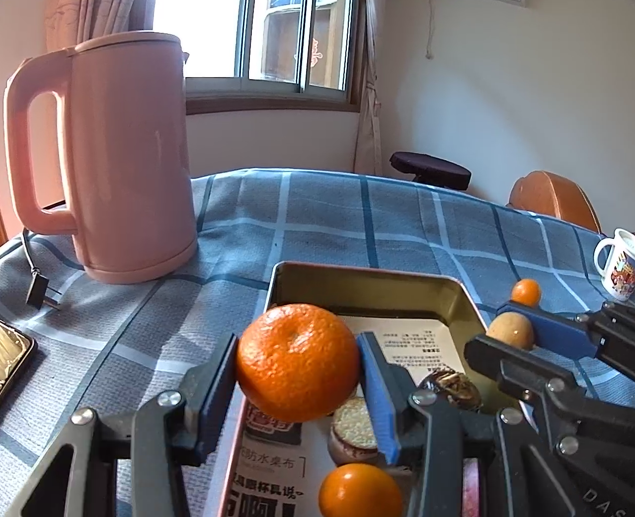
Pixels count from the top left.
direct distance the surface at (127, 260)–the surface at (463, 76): 2.57 m
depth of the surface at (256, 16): 1.13 m
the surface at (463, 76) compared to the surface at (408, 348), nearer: The surface at (408, 348)
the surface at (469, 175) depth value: 1.84 m
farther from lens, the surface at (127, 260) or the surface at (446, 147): The surface at (446, 147)
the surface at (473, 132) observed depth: 2.05 m
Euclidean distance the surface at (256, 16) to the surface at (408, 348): 1.61 m
